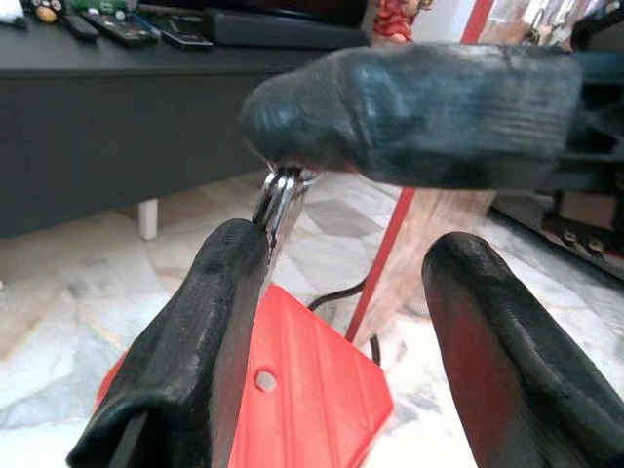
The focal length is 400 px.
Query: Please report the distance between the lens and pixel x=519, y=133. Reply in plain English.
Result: Pixel x=519, y=133 is at a depth of 66 mm.
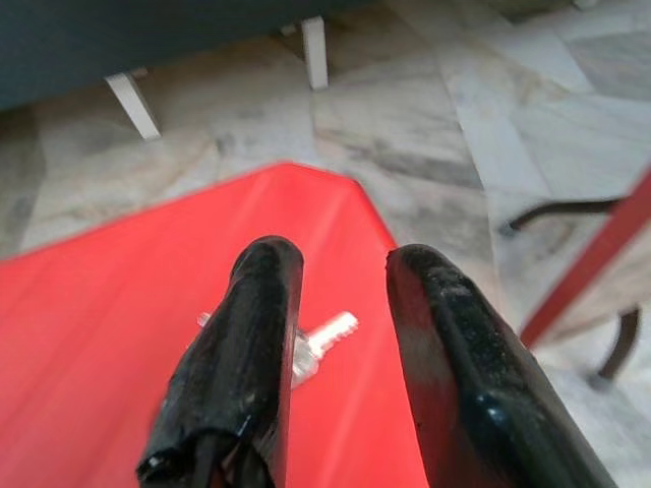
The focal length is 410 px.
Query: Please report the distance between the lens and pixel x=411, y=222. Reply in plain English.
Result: Pixel x=411, y=222 is at a depth of 760 mm.
